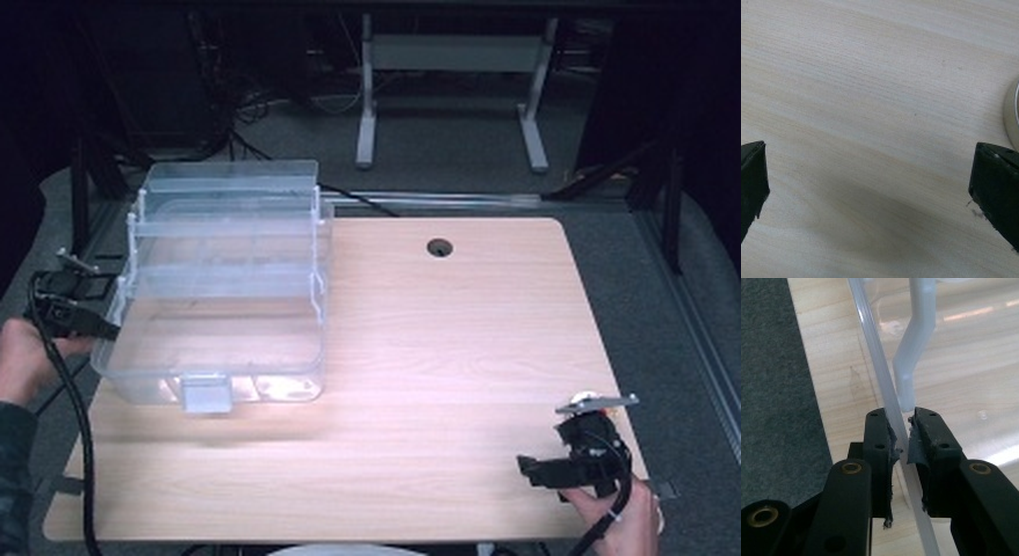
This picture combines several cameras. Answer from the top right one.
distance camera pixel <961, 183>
About 14 centimetres.
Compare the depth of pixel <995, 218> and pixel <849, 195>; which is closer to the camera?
Pixel <995, 218>.
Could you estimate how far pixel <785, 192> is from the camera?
The depth is 14 centimetres.
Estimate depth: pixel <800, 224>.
13 centimetres or so.
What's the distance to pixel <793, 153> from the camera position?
Pixel <793, 153> sits about 14 centimetres away.
